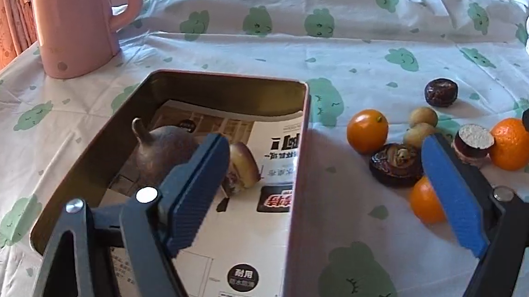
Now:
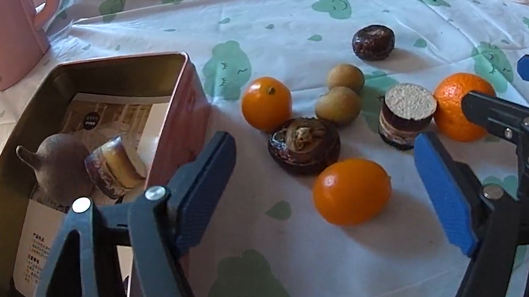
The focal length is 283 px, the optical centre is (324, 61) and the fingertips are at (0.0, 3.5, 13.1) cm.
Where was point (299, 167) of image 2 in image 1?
[398, 178]
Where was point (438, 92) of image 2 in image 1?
[495, 131]
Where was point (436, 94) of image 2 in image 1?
[493, 132]
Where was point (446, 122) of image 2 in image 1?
[498, 154]
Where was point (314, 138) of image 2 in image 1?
[410, 158]
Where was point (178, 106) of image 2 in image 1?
[307, 124]
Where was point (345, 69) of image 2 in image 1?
[425, 110]
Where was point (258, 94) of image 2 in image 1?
[367, 122]
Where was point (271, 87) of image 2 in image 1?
[379, 117]
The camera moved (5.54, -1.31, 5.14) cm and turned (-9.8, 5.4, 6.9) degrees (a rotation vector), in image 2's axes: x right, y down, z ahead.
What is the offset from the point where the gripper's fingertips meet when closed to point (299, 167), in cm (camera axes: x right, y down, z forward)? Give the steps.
Same point in image 1: (398, 178)
Lens distortion: too large to triangulate
Depth by eye: about 14.7 cm
Right of the camera: about -1.4 cm
Down from the camera: about 5.8 cm
From the fingertips = (right, down, depth) - fingertips = (-1.4, 5.8, 14.7) - (0.0, 3.5, 13.1) = (-1.4, 2.3, 1.6) cm
Would the fingertips close on that exact spot? no
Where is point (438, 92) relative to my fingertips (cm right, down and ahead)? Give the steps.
Same point in image 1: (495, 131)
Lens distortion: too large to triangulate
Depth by eye: about 16.8 cm
Right of the camera: about 7.2 cm
Down from the camera: about 2.0 cm
From the fingertips = (right, down, depth) - fingertips = (7.2, 2.0, 16.8) - (0.0, 3.5, 13.1) = (7.2, -1.5, 3.7) cm
Would the fingertips close on that exact spot? no
